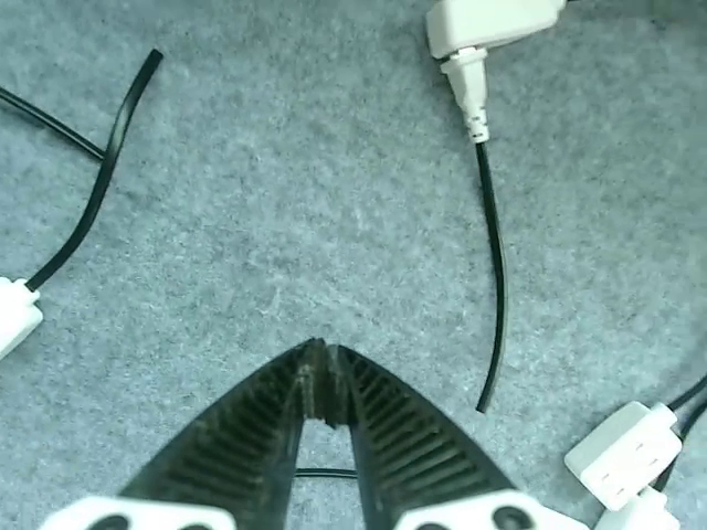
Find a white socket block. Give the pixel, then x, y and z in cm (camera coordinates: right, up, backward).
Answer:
(624, 451), at (12.5, -9.0, -24.1)

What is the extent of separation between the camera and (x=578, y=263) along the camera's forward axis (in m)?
0.248

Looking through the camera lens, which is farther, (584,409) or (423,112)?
(584,409)

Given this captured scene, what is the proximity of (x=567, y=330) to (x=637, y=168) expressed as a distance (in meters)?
0.086

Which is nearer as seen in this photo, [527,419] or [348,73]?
[348,73]

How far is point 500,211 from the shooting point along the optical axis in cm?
24.3

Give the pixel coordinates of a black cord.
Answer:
(494,254)

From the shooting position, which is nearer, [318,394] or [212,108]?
[318,394]

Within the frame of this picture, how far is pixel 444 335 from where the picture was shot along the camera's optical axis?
9.77 inches

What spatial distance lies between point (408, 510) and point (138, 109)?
21.4cm

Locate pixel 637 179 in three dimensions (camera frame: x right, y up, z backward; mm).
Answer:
(133, 42, -244)

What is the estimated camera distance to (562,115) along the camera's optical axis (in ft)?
0.782

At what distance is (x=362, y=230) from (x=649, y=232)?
14.2 cm

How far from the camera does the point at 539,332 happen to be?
0.251 m

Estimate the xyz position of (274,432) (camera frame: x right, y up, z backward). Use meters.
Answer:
(-0.017, -0.032, -0.094)

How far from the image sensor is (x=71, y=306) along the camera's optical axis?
0.236 m

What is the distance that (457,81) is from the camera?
21.8 centimetres

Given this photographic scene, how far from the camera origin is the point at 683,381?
25.9cm

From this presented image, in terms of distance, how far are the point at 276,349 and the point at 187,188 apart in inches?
3.44
